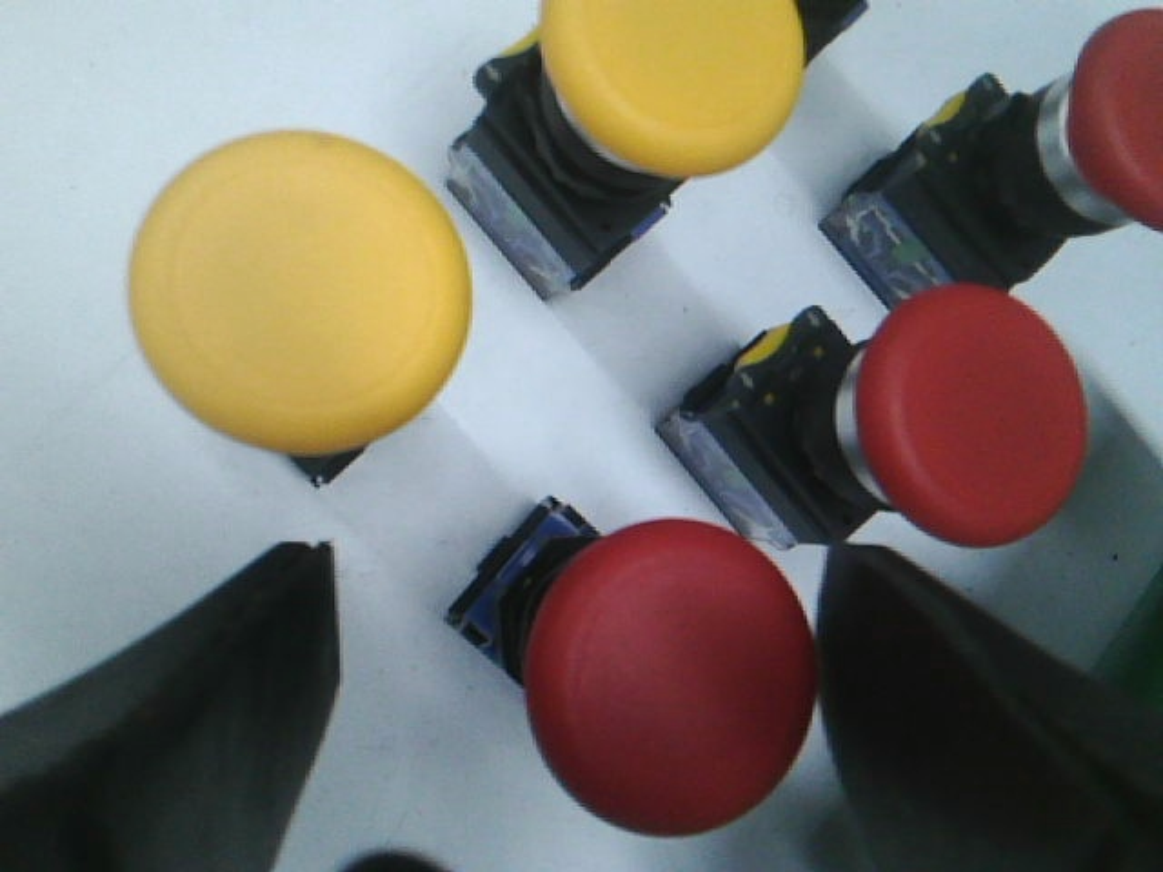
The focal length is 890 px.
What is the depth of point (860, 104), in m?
0.22
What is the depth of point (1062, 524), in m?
0.22
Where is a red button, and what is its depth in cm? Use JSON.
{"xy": [673, 658], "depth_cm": 10.9}
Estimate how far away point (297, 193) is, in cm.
10.3
